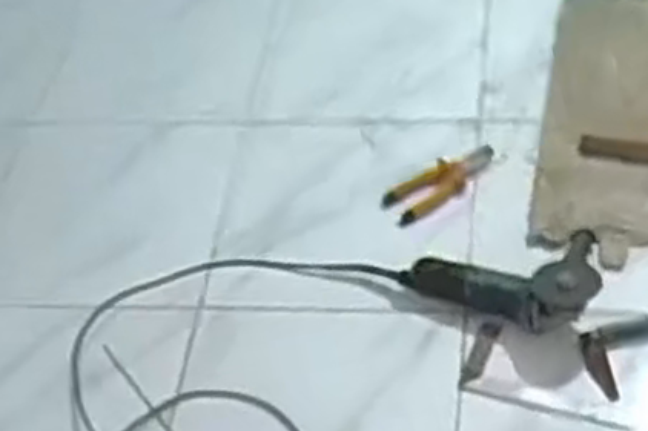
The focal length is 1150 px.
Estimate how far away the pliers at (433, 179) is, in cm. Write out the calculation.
Edges: (384, 208), (488, 144)
True span across the view ~ 20.0 cm
Apparent span = sqrt((488 - 384)**2 + (208 - 144)**2) = 122 px
Depth = focal length * true span / apparent span = 1150 * 20.0 / 122 = 188.5 cm
